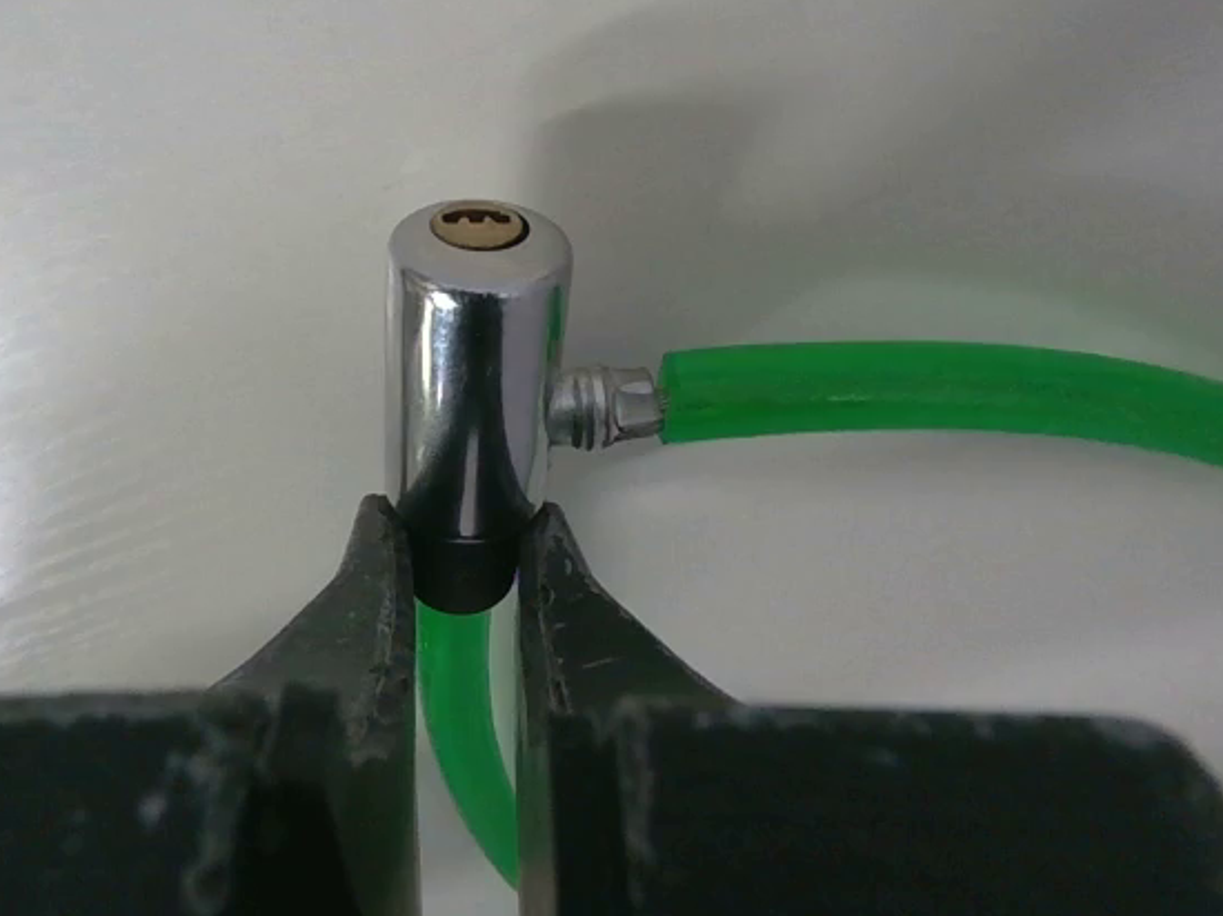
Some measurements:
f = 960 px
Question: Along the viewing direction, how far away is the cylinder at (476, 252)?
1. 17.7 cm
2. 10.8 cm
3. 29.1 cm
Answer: 2. 10.8 cm

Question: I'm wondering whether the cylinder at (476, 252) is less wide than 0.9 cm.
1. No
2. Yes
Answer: 1. No

